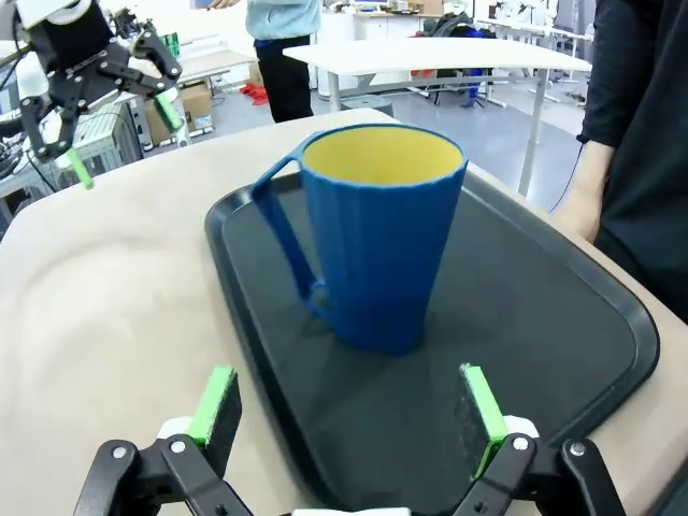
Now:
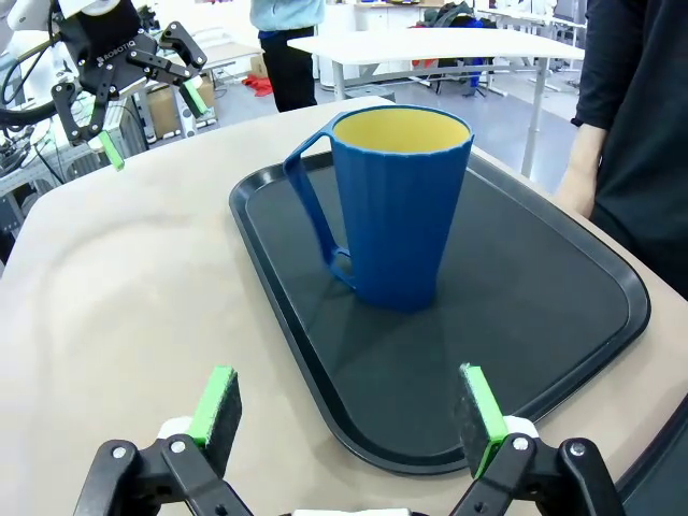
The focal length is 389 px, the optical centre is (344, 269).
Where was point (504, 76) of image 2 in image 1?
[503, 87]
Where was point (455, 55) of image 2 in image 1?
[454, 65]
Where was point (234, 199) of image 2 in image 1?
[210, 221]
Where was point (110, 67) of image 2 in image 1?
[79, 79]
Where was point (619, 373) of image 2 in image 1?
[624, 422]
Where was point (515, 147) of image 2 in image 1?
[514, 159]
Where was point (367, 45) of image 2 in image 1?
[362, 55]
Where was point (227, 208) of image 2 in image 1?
[203, 230]
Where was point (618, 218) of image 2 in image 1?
[624, 242]
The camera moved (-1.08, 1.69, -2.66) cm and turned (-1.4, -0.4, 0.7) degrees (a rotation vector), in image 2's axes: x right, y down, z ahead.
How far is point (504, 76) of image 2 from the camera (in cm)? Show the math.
Same point in image 1: (503, 87)
Lens distortion: too large to triangulate
Depth by eye ≈ 393.0 cm
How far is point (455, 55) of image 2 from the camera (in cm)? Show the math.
Same point in image 1: (454, 65)
Lens distortion: too large to triangulate
Depth by eye ≈ 100.9 cm
